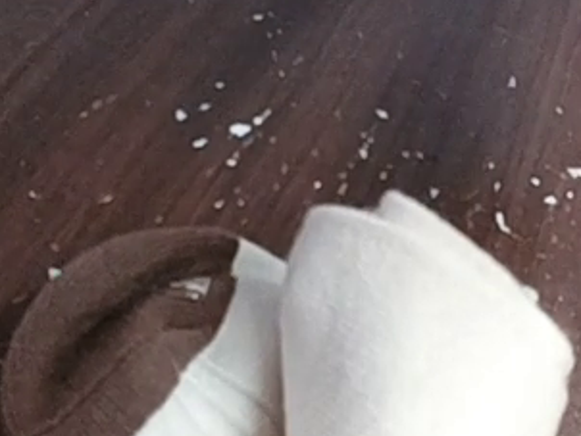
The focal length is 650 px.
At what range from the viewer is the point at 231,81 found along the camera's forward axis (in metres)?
0.173

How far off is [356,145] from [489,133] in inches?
1.93

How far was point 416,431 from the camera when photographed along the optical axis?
84 mm

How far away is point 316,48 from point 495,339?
0.124 meters

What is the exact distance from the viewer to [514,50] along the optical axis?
229 mm

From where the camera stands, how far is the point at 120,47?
17.0 cm

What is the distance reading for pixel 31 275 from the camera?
0.126 metres

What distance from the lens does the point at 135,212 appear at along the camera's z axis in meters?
0.141

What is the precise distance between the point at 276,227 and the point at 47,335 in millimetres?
65

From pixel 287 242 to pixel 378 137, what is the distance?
48 millimetres

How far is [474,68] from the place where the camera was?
21.3cm

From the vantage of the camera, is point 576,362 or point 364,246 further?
point 576,362

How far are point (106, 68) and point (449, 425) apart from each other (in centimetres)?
12.6

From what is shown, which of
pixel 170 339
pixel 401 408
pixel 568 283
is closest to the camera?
pixel 401 408

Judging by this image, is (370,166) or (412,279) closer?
(412,279)

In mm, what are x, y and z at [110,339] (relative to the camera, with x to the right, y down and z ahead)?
(-30, 19, 102)

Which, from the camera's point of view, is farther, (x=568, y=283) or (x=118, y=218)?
(x=568, y=283)

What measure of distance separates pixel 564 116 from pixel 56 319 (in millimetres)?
185

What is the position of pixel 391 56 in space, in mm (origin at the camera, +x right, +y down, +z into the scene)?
(31, -52, 202)

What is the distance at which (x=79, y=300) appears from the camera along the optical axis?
0.103 metres

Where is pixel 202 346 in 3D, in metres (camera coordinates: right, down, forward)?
(-0.015, 0.022, 0.107)

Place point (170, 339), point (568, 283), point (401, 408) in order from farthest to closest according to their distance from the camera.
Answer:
point (568, 283)
point (170, 339)
point (401, 408)

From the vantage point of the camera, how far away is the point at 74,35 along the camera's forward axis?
0.168 metres
